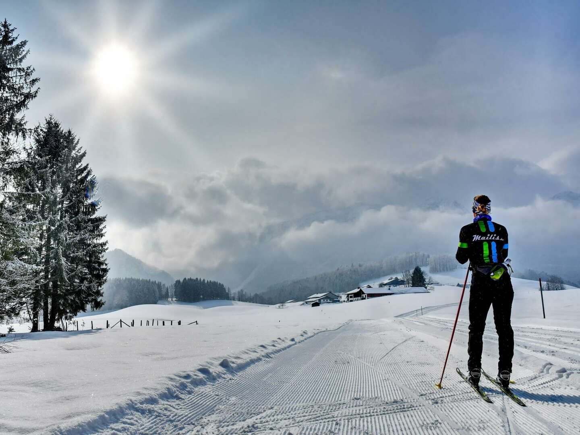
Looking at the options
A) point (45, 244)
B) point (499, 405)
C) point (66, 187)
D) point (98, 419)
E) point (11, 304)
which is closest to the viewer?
point (98, 419)

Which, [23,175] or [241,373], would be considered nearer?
[241,373]

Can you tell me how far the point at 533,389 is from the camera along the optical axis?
3.86 m

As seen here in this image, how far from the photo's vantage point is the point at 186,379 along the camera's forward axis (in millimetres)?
4574

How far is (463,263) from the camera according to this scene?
434 cm

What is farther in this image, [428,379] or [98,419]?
[428,379]

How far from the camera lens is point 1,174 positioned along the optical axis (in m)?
10.3

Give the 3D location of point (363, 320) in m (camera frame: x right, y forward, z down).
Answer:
(8.60, 37.12, 11.93)

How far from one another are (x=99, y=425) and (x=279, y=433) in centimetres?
162

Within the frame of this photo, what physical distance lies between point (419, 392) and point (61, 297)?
67.6 ft

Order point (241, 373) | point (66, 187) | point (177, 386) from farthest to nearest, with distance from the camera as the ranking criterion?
point (66, 187), point (241, 373), point (177, 386)

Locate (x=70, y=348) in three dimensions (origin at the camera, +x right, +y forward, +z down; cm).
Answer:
(-577, 839, 345)

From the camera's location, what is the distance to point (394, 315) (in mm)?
45188

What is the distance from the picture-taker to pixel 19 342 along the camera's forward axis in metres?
10.4

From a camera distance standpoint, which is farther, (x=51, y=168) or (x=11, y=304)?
(x=51, y=168)

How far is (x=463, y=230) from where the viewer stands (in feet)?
14.5

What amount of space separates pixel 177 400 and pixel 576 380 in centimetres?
501

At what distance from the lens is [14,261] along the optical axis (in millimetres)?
9836

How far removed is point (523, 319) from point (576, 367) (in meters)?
16.0

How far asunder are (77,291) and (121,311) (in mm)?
59119

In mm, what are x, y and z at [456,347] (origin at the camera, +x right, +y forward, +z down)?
(4072, 7797, 3176)

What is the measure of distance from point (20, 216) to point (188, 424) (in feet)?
35.4

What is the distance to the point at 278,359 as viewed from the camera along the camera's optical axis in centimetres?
716
